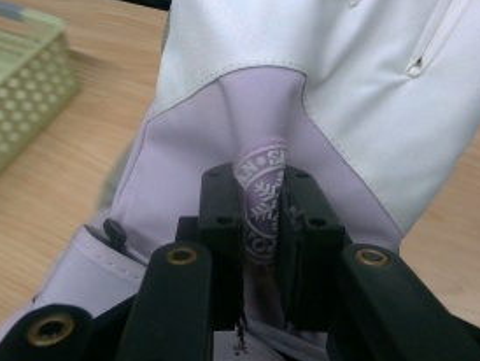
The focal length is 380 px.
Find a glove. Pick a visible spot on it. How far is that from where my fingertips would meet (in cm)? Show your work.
Where the fingertips would meet: pixel (246, 202), depth: about 11.2 cm
Glove: pixel (333, 69), depth: about 10.9 cm
Ahead = object depth - fingertip depth = 10.9 - 11.2 = -0.3 cm
Right of the fingertips: about 2.5 cm
Down from the fingertips: about -3.8 cm
Total distance = sqrt(ahead^2 + right^2 + down^2) = sqrt((-0.3)^2 + 2.5^2 + (-3.8)^2) = 4.6 cm
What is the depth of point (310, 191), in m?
0.09
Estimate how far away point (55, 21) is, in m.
0.39
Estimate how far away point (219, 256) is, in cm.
7.6
